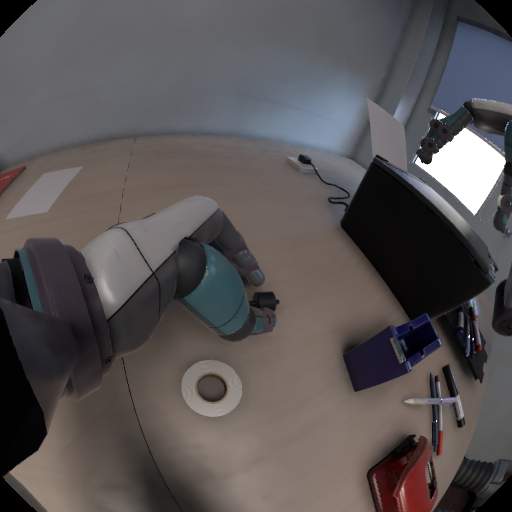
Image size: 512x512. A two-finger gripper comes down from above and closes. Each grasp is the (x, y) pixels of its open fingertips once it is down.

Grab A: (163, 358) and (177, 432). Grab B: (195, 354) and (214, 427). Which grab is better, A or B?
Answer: B

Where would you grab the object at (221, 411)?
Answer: [[175, 370], [248, 405]]

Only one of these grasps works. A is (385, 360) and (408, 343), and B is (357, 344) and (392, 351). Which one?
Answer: B

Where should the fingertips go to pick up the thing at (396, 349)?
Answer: [[376, 331], [383, 390]]

